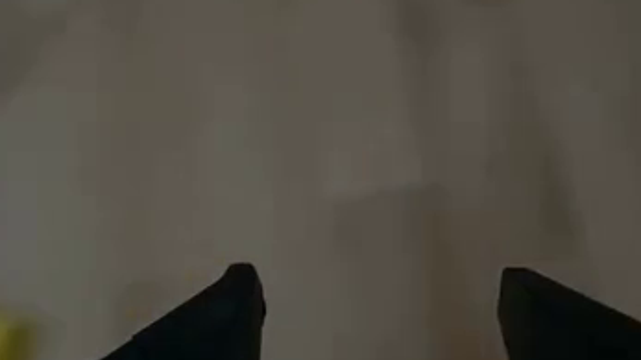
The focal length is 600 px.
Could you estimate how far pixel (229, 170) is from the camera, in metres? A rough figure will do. roughly 0.26 metres
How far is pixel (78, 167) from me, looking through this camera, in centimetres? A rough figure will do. roughly 28 centimetres
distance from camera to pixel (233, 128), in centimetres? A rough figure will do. roughly 27 centimetres
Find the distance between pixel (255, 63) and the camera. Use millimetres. roughly 274 millimetres
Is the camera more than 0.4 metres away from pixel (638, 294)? no
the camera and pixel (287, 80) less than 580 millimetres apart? yes
